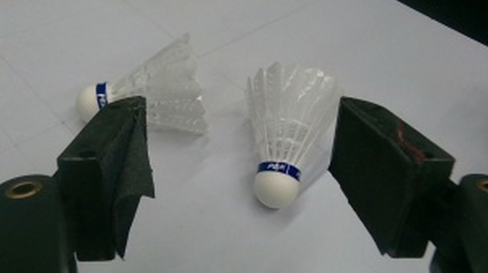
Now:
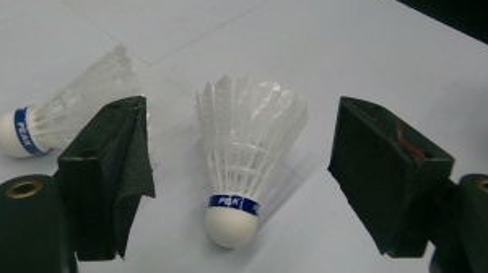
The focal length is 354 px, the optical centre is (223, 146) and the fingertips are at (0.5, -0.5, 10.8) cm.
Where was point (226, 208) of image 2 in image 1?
[274, 172]
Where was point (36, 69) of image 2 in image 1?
[103, 55]
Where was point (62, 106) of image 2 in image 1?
[132, 84]
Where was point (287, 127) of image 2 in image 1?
[327, 107]
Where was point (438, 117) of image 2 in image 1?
[456, 118]
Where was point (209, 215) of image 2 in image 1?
[257, 179]
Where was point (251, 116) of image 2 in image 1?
[297, 96]
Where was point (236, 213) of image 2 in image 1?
[282, 177]
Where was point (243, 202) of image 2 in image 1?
[289, 168]
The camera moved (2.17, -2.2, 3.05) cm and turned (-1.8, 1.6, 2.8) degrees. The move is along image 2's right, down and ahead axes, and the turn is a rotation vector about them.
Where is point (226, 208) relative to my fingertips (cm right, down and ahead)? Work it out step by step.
Same point in image 1: (274, 172)
Lens distortion: small
Without the rotation = (274, 172) rotated by (1.8, -1.6, -2.8) degrees = (265, 159)
Parallax in y = 159 - 208 = -49 px
Pixels from centre = 159 - 146 = 13 px
Depth = (focal length × move down - pixels from centre × move ahead) / parallax = (354 × (-2.2) - 13 × 3.05) / (-49) = (-778.8 - 39.65) / (-49) = -818.45 / (-49) = 16.7 cm
Right of the camera = (x - centre x) × depth / focal length = (226 - 223) × 16.7 / 354 = 0.1 cm
Down from the camera = (y - centre y) × depth / focal length = (208 - 146) × 16.7 / 354 = 2.9 cm
From the fingertips = (right, down, depth) - fingertips = (0.1, 2.9, 16.7) - (0.5, -0.5, 10.8) = (-0.4, 3.4, 5.9) cm
Would the fingertips close on that exact spot? no
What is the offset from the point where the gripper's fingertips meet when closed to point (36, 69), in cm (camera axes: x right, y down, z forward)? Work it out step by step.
Same point in image 1: (103, 55)
Lens distortion: small
Without the rotation = (103, 55) rotated by (1.8, -1.6, -2.8) degrees = (86, 48)
Parallax in x = 86 - 36 = 50 px
Pixels from centre = 86 - 223 = -137 px
Depth = (focal length × move right - pixels from centre × move ahead) / parallax = (354 × 2.17 - (-137) × 3.05) / 50 = (768.18 - (-417.85)) / 50 = 1186.03 / 50 = 23.7 cm
Right of the camera ≈ -12.6 cm
Down from the camera ≈ -5.3 cm
From the fingertips = (right, down, depth) - fingertips = (-12.6, -5.3, 23.7) - (0.5, -0.5, 10.8) = (-13.1, -4.8, 12.9) cm
Would the fingertips close on that exact spot? no
